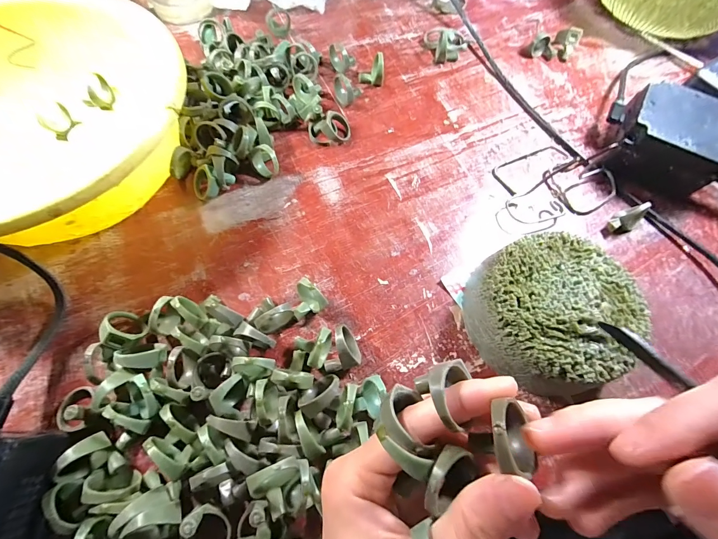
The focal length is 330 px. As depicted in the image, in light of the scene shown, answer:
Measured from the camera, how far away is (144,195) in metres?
0.249

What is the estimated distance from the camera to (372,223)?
0.905 ft

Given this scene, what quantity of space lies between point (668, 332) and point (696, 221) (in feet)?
0.386

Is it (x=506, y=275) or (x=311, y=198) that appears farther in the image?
(x=311, y=198)

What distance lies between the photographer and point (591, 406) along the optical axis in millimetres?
120

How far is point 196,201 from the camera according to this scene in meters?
0.278

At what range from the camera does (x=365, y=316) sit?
0.244 meters

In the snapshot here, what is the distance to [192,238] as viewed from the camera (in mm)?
265

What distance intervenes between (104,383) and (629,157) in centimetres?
43.2

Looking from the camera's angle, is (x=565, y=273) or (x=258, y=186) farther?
(x=258, y=186)

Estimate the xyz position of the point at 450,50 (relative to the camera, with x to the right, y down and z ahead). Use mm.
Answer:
(103, -244, 363)

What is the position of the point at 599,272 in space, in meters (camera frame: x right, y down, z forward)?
(0.161, 0.002, 0.218)

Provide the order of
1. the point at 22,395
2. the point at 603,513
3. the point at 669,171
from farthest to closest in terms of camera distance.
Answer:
the point at 669,171 > the point at 22,395 > the point at 603,513

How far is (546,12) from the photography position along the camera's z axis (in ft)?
1.317

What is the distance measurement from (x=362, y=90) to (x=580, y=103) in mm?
229

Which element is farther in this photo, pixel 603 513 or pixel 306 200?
pixel 306 200

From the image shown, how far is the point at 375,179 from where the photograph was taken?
11.62 inches

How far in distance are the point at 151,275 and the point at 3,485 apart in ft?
0.447

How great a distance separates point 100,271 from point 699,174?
48.0cm

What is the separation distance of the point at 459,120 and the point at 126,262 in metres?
0.325

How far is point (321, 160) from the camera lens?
0.301 metres

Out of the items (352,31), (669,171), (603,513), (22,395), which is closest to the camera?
(603,513)

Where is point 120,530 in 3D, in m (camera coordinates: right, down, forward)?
(-0.123, 0.135, 0.168)
